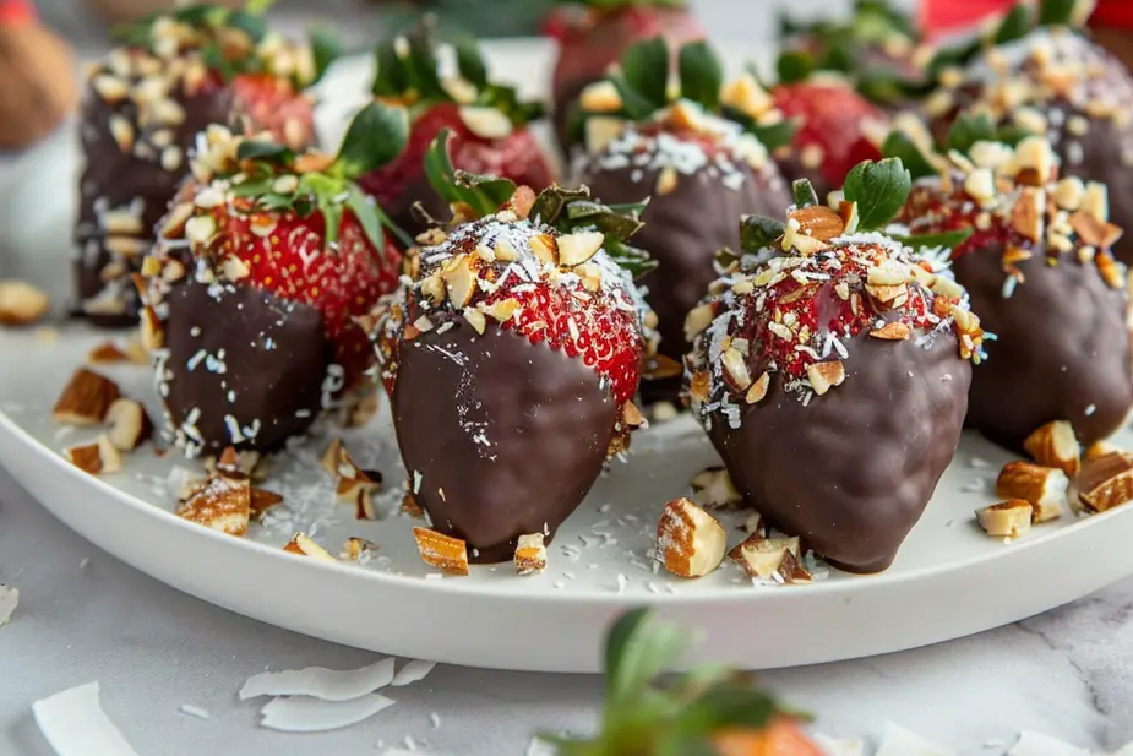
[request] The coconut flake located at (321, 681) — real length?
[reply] 20 mm
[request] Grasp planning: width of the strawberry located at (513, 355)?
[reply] 36 mm
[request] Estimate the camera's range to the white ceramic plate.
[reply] 344 mm
